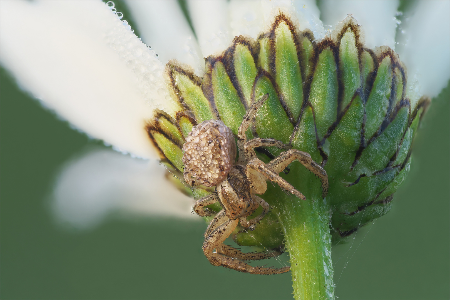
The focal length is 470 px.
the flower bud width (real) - 0.011 meters
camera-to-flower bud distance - 0.021 meters
